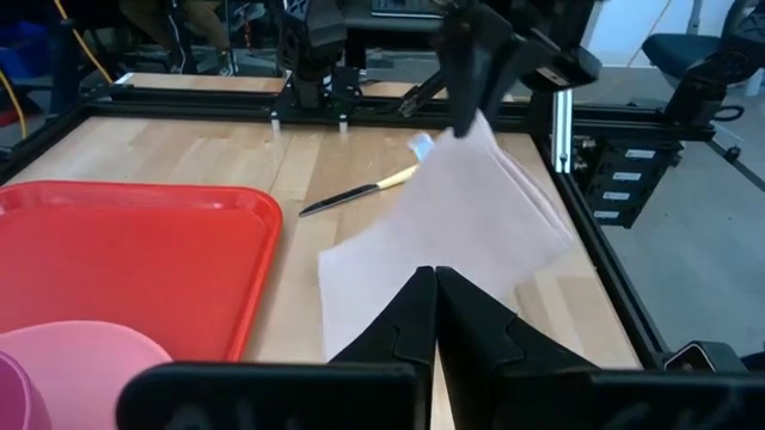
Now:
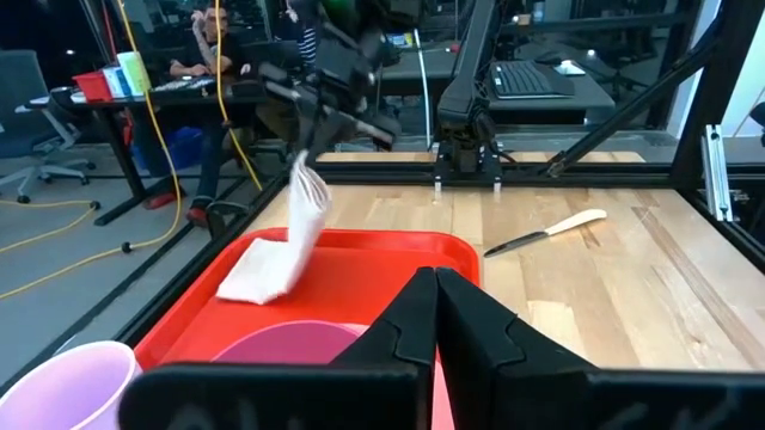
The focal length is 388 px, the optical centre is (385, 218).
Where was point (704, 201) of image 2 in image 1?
[550, 149]
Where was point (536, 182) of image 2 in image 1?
[386, 121]
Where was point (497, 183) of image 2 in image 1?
[343, 122]
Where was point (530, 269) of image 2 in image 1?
[347, 230]
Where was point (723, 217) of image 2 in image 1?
[562, 169]
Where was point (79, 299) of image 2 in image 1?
out of view
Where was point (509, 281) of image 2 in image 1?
[320, 245]
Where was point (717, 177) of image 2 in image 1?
[562, 124]
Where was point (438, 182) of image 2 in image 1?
[274, 119]
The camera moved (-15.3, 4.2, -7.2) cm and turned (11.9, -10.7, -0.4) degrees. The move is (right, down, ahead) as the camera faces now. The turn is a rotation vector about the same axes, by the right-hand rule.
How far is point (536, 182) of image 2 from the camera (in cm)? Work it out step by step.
Match in image 1: (386, 121)
Lens distortion: small
With the camera's turn undone = (386, 121) rotated by (-11.9, 10.7, 0.4) degrees = (459, 203)
Parallax in x = 459 − 536 = -77 px
Pixels from centre = 459 − 385 = 74 px
Depth = (focal length × move right − pixels from centre × move ahead) ÷ parallax = (388 × (-15.3) − 74 × (-7.2)) ÷ (-77) = (-5936.4 − (-532.8)) ÷ (-77) = -5403.6 ÷ (-77) = 70.2 cm
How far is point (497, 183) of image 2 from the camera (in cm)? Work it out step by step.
Match in image 1: (343, 122)
Lens distortion: small
With the camera's turn undone = (343, 122) rotated by (-11.9, 10.7, 0.4) degrees = (416, 205)
Parallax in x = 416 − 497 = -81 px
Pixels from centre = 416 − 385 = 31 px
Depth = (focal length × move right − pixels from centre × move ahead) ÷ parallax = (388 × (-15.3) − 31 × (-7.2)) ÷ (-81) = (-5936.4 − (-223.2)) ÷ (-81) = -5713.2 ÷ (-81) = 70.5 cm
